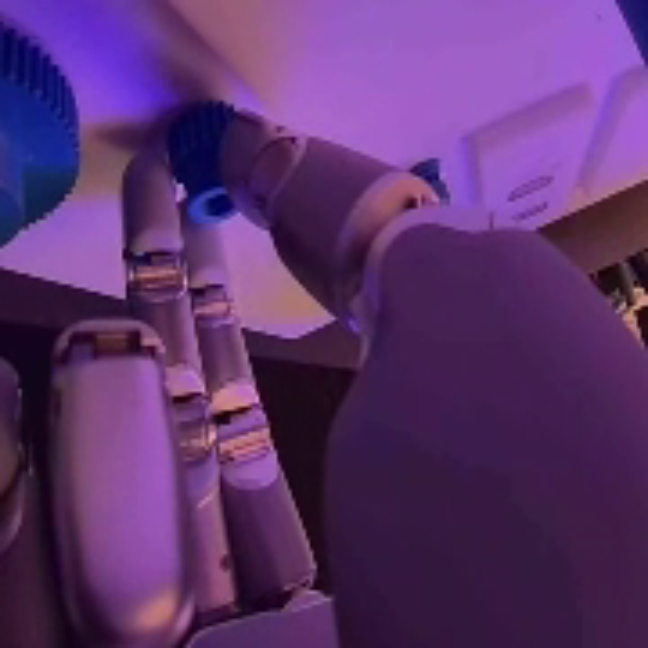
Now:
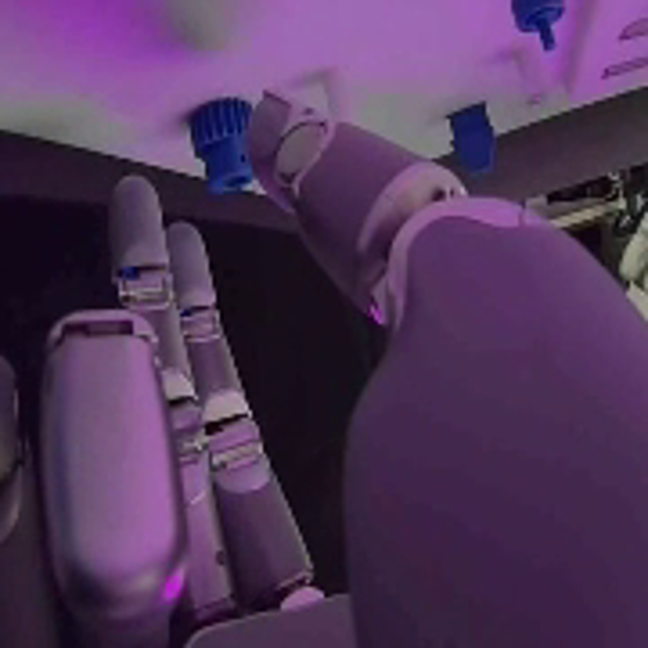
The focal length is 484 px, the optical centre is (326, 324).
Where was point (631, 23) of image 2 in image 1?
[515, 189]
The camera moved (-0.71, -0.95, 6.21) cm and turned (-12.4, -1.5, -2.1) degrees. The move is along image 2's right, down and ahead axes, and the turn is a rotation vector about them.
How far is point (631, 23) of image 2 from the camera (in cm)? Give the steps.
Match in image 1: (515, 189)
Lens distortion: too large to triangulate
Depth ≈ 13.3 cm
